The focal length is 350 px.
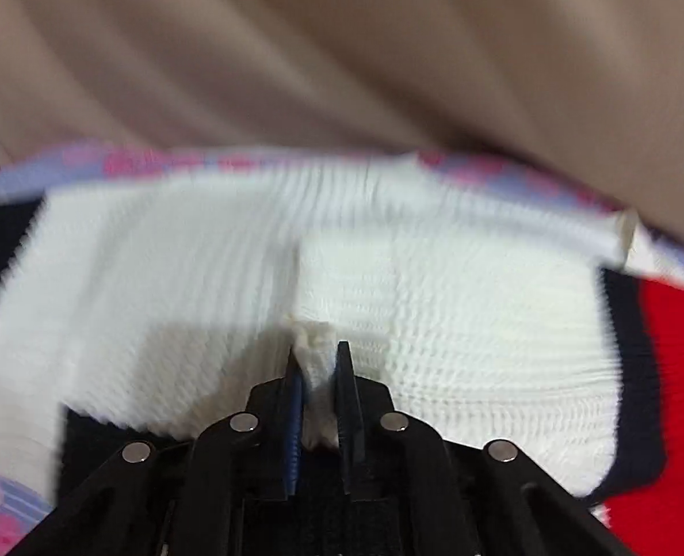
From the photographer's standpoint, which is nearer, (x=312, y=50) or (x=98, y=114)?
(x=312, y=50)

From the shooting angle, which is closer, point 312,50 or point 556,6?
point 556,6

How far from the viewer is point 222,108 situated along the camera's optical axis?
215 millimetres

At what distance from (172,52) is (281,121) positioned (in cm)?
9.1

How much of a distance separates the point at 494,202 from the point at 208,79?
198mm

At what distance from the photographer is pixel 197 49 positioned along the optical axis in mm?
172

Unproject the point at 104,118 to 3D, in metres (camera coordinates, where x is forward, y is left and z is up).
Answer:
(0.216, 0.190, 0.128)

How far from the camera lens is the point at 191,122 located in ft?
0.74

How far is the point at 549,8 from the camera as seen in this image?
0.355ft

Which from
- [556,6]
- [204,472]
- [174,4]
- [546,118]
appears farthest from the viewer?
[546,118]

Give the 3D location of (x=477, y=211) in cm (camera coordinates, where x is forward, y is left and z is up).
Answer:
(18.6, -7.6, 3.7)

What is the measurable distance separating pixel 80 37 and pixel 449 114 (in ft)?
0.88

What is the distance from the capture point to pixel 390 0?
5.63 inches

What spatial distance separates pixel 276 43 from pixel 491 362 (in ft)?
0.67

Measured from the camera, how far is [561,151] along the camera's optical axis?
20.2 centimetres

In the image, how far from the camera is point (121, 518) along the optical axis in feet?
0.15

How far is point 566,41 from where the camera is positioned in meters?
0.12

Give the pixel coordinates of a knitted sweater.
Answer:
(205, 263)
